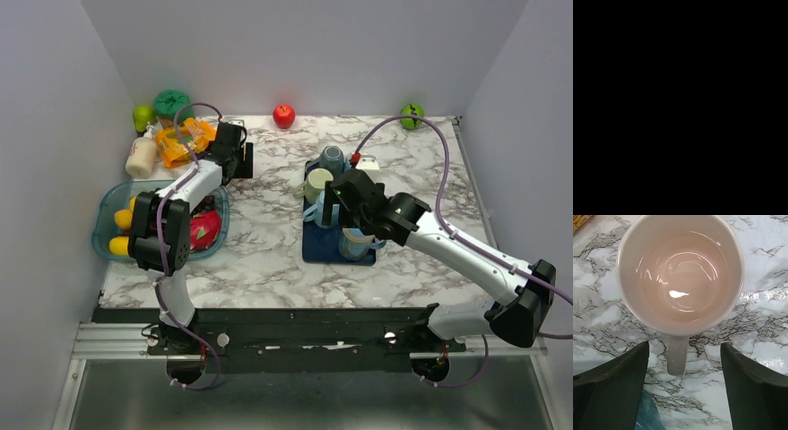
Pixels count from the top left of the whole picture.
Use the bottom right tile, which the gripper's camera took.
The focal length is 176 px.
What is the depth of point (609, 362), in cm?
10.0
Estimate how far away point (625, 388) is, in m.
0.10
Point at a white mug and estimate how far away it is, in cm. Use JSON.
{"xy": [679, 273], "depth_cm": 19.8}
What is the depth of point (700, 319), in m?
0.13
